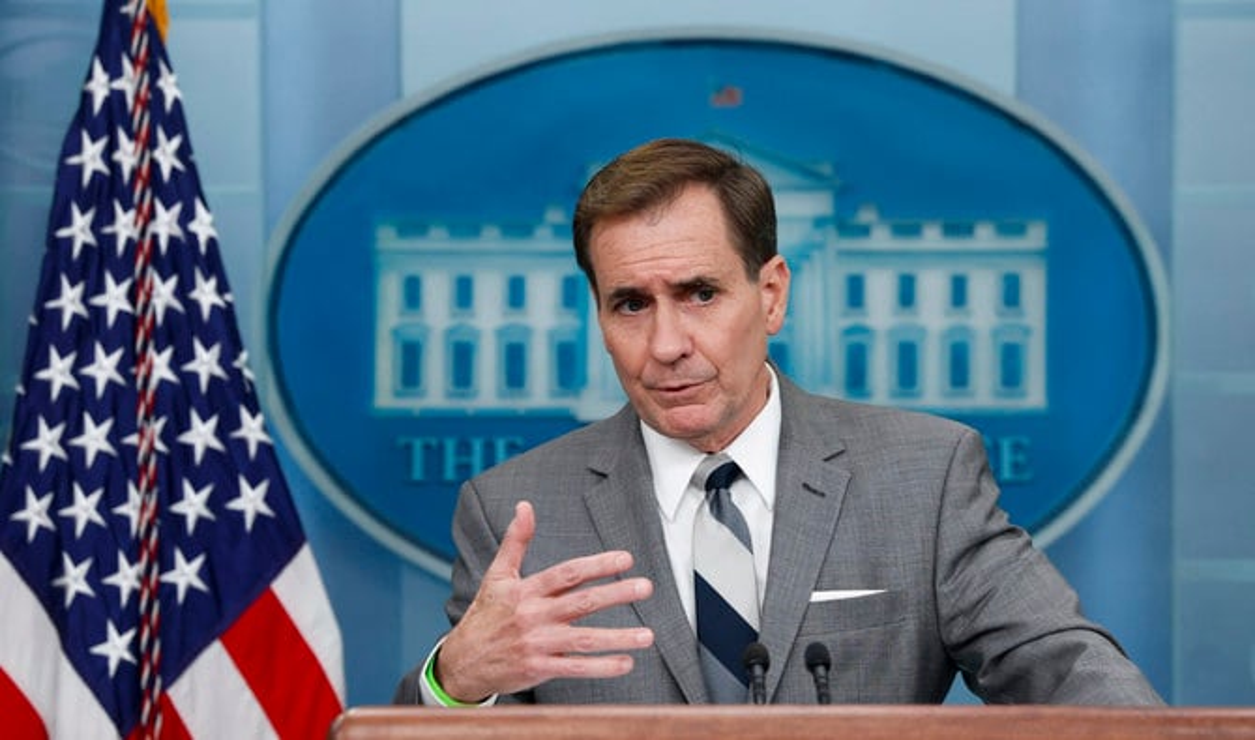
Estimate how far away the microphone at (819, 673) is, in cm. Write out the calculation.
Edges: (815, 641), (823, 705)
Actual size across the view ≈ 4.7 cm
Apparent size = √((823 - 815)² + (705 - 641)²) = 64 px
Focal length ≈ 4620 px
Depth = focal length · actual size / apparent size = 4620 · 4.7 / 64 = 339.3 cm
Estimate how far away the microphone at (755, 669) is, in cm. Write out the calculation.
Edges: (756, 641), (756, 704)
Actual size across the view ≈ 4.6 cm
Apparent size = 704 - 641 = 63 px
Depth = focal length · actual size / apparent size = 4620 · 4.6 / 63 = 337.3 cm
